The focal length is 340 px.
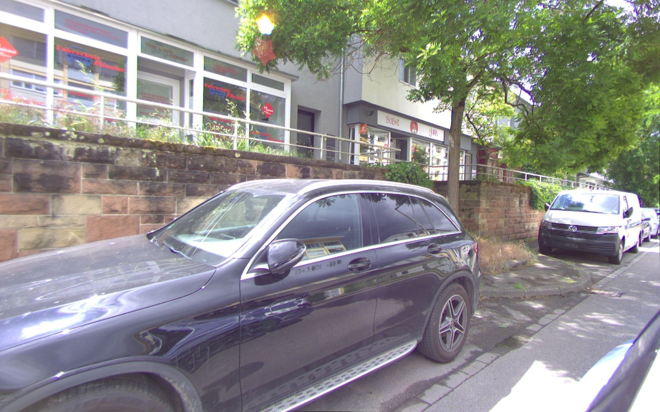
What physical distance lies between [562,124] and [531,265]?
2.86 metres

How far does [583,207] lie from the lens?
31.6ft

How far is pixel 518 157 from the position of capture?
10.9 meters

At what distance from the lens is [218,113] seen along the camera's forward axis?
4.52 metres

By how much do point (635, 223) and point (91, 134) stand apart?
1299 cm

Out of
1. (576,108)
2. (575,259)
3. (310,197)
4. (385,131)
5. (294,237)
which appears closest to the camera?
(310,197)

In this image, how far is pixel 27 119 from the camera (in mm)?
3399

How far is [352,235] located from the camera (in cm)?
400

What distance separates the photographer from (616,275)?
23.6ft

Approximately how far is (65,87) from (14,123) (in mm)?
596

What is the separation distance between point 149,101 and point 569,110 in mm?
6365

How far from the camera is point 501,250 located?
22.2 feet

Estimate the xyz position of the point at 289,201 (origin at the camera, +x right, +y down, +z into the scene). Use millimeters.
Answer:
(-242, -4, 2304)

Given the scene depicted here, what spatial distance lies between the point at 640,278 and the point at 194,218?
28.4ft

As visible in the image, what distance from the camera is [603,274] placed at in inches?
286

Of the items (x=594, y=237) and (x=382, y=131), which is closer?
(x=594, y=237)

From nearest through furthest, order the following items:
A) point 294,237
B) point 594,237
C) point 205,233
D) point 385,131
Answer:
point 205,233
point 294,237
point 594,237
point 385,131

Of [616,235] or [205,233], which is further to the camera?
[616,235]

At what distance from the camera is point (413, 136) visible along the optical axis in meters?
14.2

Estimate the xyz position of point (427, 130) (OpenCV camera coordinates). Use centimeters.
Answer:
(439, -295, 1465)

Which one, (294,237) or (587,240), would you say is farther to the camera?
(587,240)

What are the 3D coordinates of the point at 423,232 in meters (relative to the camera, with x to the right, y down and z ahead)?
(0.90, 0.27, 3.13)

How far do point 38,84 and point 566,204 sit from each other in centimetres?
1302
